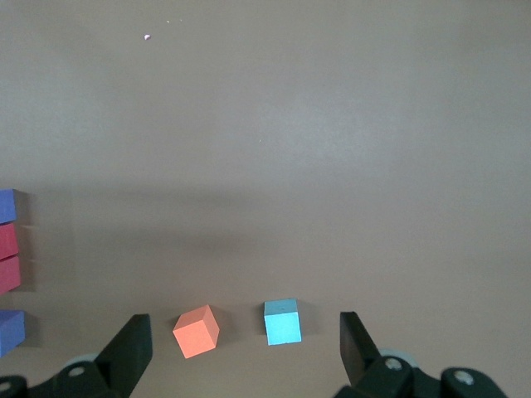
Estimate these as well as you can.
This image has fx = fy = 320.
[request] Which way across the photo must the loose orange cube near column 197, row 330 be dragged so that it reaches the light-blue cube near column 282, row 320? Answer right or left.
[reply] right
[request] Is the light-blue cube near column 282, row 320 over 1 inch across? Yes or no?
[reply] yes
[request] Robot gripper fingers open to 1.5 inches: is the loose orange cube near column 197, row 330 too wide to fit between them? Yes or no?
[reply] yes
